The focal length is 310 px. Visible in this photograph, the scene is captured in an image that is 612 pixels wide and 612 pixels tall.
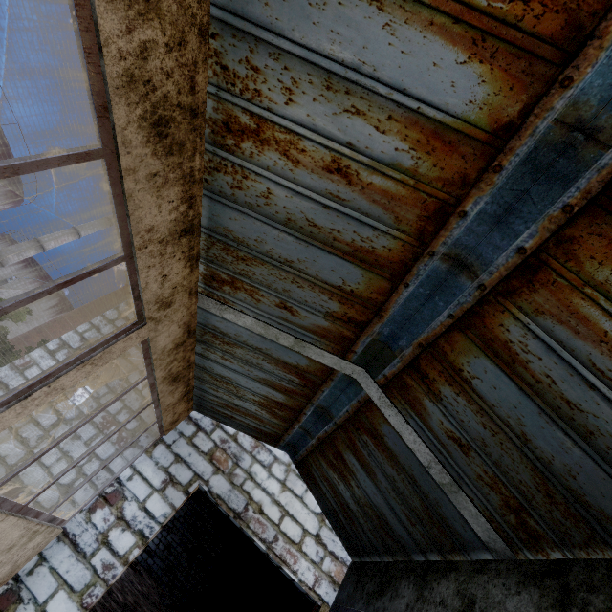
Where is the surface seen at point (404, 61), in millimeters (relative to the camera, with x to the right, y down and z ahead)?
(446, -1112, 1393)

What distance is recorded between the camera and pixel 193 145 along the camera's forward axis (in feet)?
6.16

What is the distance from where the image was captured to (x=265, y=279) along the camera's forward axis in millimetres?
2617

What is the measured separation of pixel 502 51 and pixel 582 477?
2296 mm

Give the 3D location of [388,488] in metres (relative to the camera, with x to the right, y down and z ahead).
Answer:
(0.91, 1.99, 3.35)

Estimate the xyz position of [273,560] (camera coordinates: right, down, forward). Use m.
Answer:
(-0.47, 3.73, 4.48)

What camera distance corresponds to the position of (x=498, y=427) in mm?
2125

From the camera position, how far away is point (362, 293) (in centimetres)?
239

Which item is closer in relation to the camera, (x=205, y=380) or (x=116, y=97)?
(x=116, y=97)

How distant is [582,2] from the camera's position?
1.13 meters

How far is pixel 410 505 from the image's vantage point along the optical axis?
3146 millimetres

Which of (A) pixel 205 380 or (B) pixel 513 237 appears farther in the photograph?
(A) pixel 205 380

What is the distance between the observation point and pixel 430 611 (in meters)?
2.71

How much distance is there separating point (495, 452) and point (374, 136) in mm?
2276

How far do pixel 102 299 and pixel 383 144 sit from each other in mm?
90929

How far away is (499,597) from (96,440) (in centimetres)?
524

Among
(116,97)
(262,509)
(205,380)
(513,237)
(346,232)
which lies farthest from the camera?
(262,509)

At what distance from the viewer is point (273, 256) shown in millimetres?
2418

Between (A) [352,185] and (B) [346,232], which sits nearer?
(A) [352,185]

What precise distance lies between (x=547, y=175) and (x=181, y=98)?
1911 mm

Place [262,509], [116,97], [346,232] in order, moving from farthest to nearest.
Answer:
1. [262,509]
2. [346,232]
3. [116,97]

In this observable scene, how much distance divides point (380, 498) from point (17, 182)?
102 meters

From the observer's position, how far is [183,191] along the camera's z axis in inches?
80.3
